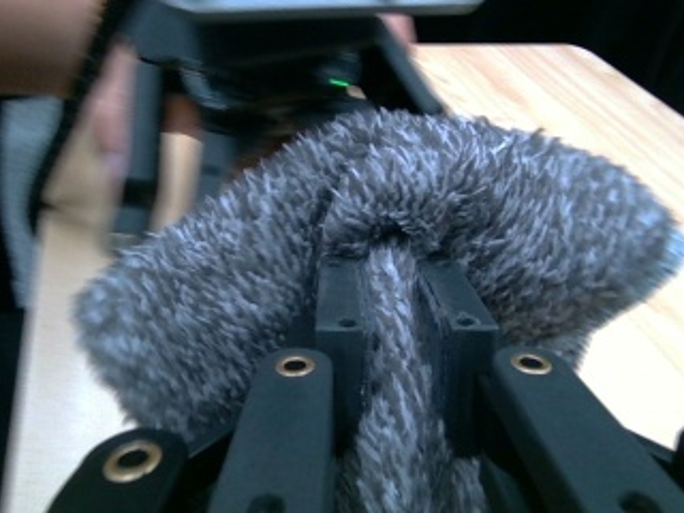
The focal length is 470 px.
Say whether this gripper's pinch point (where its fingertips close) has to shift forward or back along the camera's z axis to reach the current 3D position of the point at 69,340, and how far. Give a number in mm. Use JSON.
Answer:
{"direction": "forward", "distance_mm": 115}

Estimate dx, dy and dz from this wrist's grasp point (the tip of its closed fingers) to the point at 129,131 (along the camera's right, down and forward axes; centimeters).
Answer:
(-6.7, -4.0, 1.1)

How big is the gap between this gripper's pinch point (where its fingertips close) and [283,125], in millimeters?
62

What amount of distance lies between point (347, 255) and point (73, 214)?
0.25 metres

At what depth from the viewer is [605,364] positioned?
258 mm

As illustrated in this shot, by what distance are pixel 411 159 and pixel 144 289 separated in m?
0.06

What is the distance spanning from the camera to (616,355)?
264mm

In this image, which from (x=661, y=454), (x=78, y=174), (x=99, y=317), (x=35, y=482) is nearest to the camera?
(x=661, y=454)

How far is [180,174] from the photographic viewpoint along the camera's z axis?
308 millimetres

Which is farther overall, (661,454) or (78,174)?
(78,174)

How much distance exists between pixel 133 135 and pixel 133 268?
50mm

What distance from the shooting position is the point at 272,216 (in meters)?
0.09

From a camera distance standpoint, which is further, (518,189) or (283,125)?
(283,125)

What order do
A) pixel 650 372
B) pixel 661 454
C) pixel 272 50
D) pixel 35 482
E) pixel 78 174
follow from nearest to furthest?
1. pixel 661 454
2. pixel 272 50
3. pixel 35 482
4. pixel 650 372
5. pixel 78 174

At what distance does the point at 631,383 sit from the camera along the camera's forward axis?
252mm

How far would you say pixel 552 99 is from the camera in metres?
0.48

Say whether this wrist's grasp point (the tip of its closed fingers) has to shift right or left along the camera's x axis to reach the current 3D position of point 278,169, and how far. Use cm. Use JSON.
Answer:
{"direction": "left", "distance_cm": 2.3}

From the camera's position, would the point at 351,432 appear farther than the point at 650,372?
No

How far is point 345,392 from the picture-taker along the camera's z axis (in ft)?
0.25

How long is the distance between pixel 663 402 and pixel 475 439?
234mm

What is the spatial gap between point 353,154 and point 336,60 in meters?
0.05

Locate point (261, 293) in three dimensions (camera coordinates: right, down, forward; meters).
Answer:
(-0.016, 0.007, 0.091)

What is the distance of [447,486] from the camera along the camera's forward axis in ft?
0.25

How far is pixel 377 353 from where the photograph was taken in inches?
3.17

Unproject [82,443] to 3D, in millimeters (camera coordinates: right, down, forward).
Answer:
(-110, 79, 196)

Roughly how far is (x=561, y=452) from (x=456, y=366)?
0.077 feet

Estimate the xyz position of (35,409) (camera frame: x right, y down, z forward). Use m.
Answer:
(-0.134, 0.067, 0.203)
